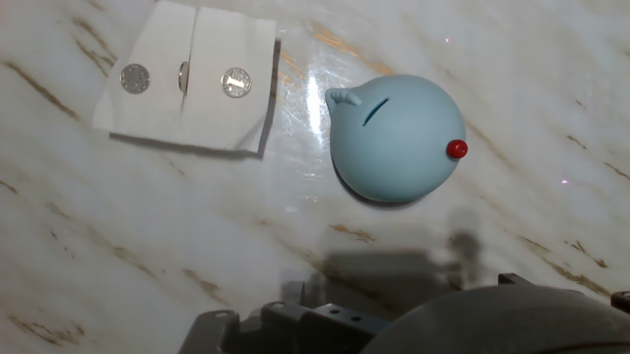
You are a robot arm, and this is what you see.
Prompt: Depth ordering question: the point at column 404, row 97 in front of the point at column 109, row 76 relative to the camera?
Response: yes

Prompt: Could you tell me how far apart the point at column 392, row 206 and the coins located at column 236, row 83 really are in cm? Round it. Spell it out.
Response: eighteen centimetres

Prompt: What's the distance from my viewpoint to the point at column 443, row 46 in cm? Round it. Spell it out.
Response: forty-two centimetres

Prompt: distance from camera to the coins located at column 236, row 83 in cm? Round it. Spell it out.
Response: thirty-eight centimetres

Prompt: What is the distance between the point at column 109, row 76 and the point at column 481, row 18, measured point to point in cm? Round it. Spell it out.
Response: thirty-four centimetres

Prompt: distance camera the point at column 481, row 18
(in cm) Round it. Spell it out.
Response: forty-two centimetres

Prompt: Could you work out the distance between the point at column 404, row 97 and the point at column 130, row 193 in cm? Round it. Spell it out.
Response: twenty-seven centimetres

